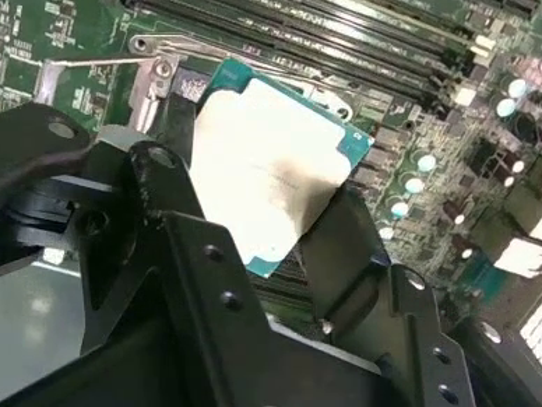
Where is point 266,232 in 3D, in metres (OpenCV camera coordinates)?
(-0.002, 0.008, 0.155)

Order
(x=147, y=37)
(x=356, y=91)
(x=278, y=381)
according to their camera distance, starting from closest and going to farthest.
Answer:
(x=278, y=381)
(x=147, y=37)
(x=356, y=91)

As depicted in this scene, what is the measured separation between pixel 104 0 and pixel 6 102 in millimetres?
65

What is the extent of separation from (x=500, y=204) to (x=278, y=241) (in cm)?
17.3

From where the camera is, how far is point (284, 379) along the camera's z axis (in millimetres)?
70

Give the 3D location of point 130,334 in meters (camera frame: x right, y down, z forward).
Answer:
(-0.019, 0.018, 0.074)

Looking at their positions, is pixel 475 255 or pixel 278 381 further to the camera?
pixel 475 255

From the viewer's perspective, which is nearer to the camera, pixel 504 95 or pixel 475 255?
pixel 504 95

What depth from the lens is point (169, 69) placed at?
0.231 meters

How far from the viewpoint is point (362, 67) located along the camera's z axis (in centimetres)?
24.5

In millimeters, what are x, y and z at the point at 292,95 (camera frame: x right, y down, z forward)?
(5, -27, 139)

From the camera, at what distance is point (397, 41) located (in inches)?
9.46

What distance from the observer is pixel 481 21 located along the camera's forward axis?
0.239 meters

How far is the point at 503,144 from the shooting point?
270 millimetres

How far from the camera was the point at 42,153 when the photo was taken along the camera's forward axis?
92 mm

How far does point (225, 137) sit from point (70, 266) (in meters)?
0.174

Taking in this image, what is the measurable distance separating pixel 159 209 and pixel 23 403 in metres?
0.042

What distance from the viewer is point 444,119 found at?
242 mm

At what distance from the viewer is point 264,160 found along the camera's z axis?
0.144 metres

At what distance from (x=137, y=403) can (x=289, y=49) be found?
0.641ft

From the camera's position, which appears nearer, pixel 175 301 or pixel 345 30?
pixel 175 301

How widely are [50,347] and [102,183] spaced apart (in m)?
0.172

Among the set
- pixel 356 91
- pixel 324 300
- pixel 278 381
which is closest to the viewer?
pixel 278 381
